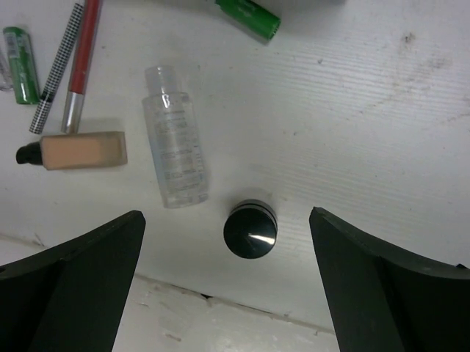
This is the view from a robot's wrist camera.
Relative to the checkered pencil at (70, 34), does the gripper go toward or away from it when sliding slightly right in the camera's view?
away from
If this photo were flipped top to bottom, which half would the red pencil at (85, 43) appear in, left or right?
left
